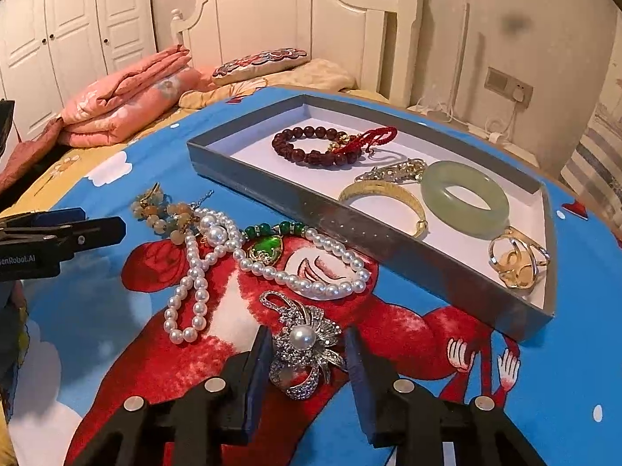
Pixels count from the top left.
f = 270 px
Can you estimate how wide the green pendant actually is? [millimeters] Approximately 21 millimeters.
How far is the green pendant at [266, 248] to the grey tray at [305, 207]? [millimeters] Approximately 34 millimeters.
camera to the grey tray distance pls
[millimeters] Approximately 164 millimeters.
Say the depth of the green pendant. [millimeters] Approximately 160 millimeters.
